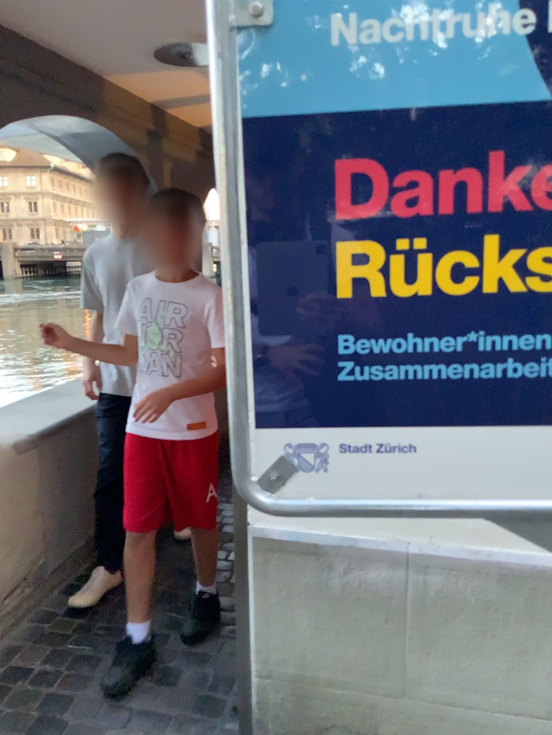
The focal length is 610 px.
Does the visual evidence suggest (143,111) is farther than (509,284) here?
Yes

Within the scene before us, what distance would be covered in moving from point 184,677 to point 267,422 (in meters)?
1.53

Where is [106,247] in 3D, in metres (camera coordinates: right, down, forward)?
(-0.69, -0.46, 2.50)

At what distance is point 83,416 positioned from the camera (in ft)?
8.81

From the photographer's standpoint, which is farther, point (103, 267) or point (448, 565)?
point (103, 267)

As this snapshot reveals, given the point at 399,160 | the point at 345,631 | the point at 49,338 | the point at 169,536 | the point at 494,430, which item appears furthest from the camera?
the point at 169,536

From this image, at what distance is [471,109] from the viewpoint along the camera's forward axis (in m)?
0.71

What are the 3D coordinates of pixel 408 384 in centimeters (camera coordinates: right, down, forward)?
(17, 3, 78)

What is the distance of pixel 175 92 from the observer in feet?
9.88

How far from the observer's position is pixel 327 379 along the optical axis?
31.1 inches

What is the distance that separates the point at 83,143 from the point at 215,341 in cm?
155

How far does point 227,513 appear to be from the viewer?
162cm

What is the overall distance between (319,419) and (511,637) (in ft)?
2.99

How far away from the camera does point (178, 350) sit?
1.94 meters

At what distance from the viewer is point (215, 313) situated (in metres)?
2.02

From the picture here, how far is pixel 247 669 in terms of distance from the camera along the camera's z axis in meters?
1.55

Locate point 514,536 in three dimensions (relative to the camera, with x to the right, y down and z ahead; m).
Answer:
(0.49, 0.36, 1.23)

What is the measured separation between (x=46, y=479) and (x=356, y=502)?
76.8 inches

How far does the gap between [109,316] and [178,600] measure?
1.14 m

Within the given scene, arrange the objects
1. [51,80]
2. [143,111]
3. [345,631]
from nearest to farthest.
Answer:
1. [345,631]
2. [51,80]
3. [143,111]

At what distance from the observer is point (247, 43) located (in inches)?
28.5

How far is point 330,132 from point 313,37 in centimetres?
11

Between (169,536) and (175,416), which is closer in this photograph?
(175,416)
